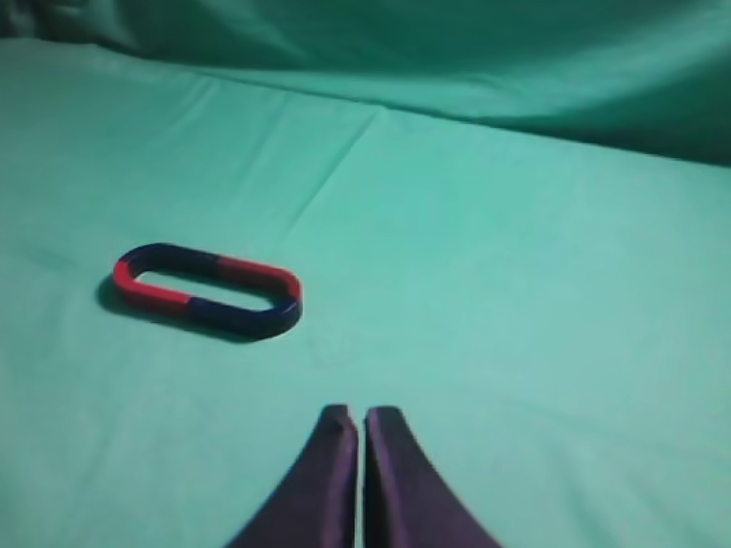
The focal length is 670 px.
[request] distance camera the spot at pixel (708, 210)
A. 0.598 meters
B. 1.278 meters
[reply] A. 0.598 meters
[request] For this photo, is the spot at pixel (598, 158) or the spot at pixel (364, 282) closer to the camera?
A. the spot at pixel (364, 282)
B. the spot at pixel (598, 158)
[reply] A. the spot at pixel (364, 282)
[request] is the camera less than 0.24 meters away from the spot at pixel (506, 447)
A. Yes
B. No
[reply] B. No
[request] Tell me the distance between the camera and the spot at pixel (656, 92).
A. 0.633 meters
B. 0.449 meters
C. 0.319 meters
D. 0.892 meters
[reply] A. 0.633 meters
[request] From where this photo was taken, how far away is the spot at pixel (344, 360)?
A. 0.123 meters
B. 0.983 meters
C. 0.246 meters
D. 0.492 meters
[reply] D. 0.492 meters
